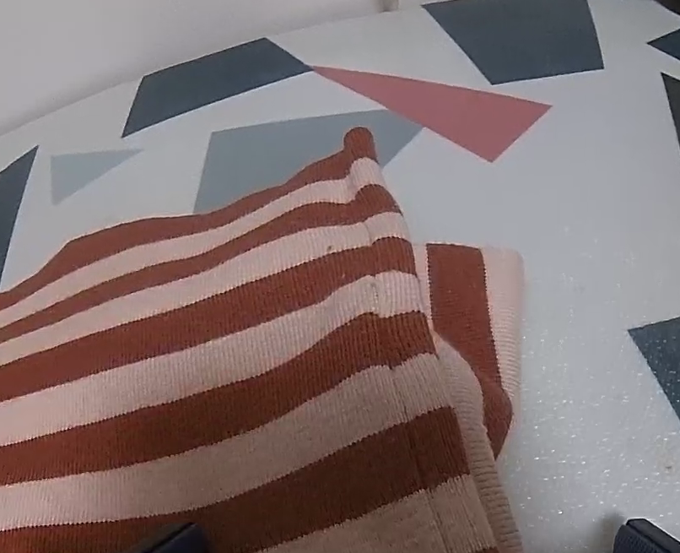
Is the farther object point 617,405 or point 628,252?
point 628,252

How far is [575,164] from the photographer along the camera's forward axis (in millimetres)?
244

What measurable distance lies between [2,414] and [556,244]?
19.9 cm

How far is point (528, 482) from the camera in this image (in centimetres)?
15.6

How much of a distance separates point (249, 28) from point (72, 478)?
314 millimetres

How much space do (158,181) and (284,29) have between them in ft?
0.53

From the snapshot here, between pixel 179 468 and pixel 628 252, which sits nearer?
pixel 179 468

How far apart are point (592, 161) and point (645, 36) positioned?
0.457 feet

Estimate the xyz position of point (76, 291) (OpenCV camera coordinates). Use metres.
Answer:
(-0.102, 0.003, 0.228)

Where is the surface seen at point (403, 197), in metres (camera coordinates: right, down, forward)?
(0.024, -0.031, 0.246)

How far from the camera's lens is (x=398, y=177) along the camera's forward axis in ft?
0.84

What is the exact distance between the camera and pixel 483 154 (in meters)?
0.26

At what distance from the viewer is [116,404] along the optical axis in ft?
0.58

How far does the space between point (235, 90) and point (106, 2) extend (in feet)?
0.39

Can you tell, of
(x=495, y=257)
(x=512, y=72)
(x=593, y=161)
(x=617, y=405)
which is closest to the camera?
(x=617, y=405)

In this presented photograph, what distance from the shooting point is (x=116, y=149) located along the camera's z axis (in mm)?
324

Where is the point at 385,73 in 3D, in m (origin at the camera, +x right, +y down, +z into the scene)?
(0.022, -0.107, 0.319)

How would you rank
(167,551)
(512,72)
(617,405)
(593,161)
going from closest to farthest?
1. (167,551)
2. (617,405)
3. (593,161)
4. (512,72)

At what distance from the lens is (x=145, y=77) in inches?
15.13

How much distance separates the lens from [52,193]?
0.31 metres

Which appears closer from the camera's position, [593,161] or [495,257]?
[495,257]

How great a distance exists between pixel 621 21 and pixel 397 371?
0.30 meters

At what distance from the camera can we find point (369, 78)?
0.32 m
